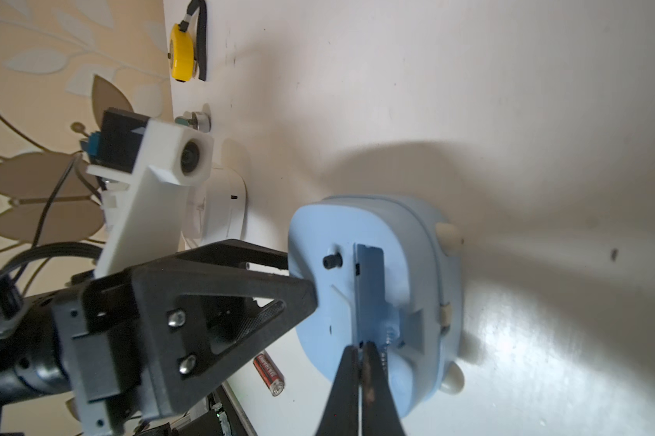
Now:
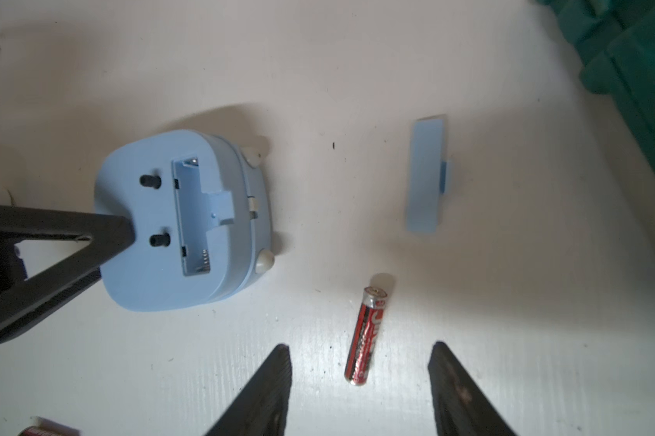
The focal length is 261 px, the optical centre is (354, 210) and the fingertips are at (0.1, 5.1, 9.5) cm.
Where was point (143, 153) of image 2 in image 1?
[326, 223]
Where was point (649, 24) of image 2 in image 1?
out of view
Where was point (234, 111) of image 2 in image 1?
[428, 148]
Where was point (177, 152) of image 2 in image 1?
[360, 235]
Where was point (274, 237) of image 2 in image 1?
[463, 338]
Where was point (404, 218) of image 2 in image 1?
out of view
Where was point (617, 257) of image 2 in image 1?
out of view
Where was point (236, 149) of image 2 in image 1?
[430, 233]
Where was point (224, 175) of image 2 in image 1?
[414, 287]
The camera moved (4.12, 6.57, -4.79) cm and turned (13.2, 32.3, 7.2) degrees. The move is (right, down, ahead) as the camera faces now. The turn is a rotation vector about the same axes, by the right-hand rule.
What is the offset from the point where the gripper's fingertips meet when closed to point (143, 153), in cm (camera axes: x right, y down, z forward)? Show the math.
Match in image 1: (326, 223)
Lens distortion: small
Corrected for the turn = (326, 223) rotated by (-13.2, -32.3, -7.2) degrees = (148, 315)
Shift in y = 315 - 153 = 162 px
Pixels from centre = 315 - 210 = 105 px
Depth = (focal length × move down - pixels from centre × move ahead) / shift = (261 × 6.57 - 105 × (-4.79)) / 162 = (1714.77 - (-502.95)) / 162 = 2217.72 / 162 = 13.7 cm
Right of the camera ≈ -11.2 cm
Down from the camera ≈ -2.8 cm
Offset = (right, down, depth) - fingertips = (-11.2, -2.8, 13.7) - (0.1, 5.1, 9.5) = (-11.3, -7.9, 4.2) cm
Between the fingers? no
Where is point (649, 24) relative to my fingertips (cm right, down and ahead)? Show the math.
Match in image 1: out of view, so can't triangulate
Depth ≈ 8.7 cm
Right of the camera ≈ 9.8 cm
Down from the camera ≈ -5.8 cm
Offset = (right, down, depth) - fingertips = (9.8, -5.8, 8.7) - (0.1, 5.1, 9.5) = (9.7, -10.9, -0.8) cm
Between the fingers? no
